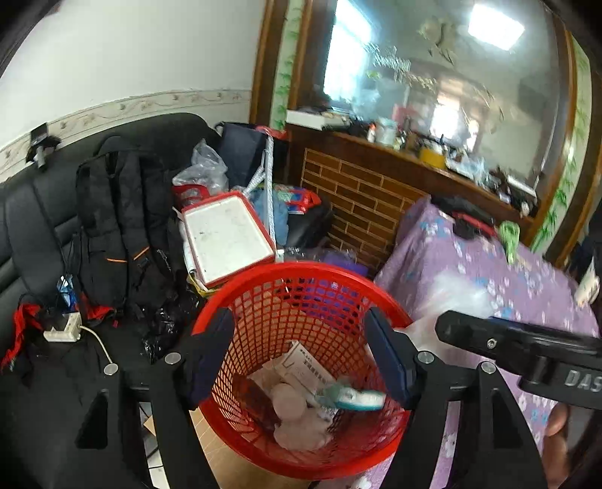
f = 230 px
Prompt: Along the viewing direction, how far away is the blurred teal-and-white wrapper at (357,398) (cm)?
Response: 18.2 cm from the camera.

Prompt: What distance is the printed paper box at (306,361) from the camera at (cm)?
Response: Looks like 24.5 cm.

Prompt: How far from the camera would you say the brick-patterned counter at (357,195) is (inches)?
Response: 37.5 in.

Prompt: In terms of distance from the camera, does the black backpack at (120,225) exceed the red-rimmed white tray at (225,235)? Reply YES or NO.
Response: NO.

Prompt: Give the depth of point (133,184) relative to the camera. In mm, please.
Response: Close to 452 mm.

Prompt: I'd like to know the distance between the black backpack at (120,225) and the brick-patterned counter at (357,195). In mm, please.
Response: 882 mm

